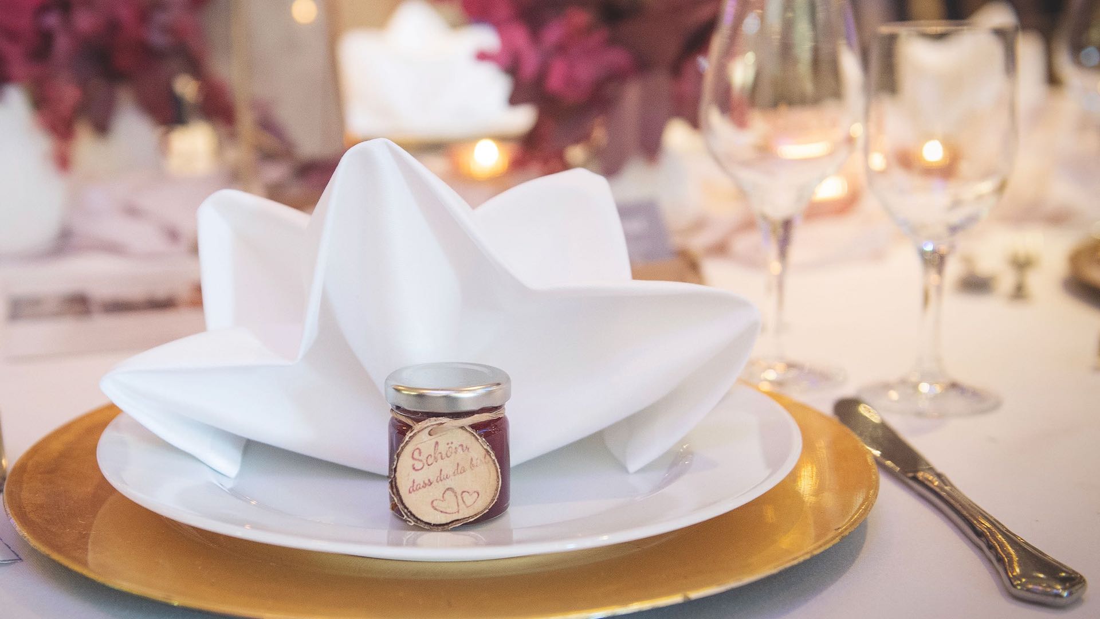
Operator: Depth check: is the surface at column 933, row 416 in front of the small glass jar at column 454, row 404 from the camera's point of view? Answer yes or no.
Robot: no
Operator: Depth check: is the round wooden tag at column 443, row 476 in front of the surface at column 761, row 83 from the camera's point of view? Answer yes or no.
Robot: yes
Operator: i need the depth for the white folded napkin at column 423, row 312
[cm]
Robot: 56.6
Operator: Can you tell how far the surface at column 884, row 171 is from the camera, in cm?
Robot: 74.5
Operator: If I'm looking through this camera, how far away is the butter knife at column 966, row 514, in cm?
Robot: 56.8
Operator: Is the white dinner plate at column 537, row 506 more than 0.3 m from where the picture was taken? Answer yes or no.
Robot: yes
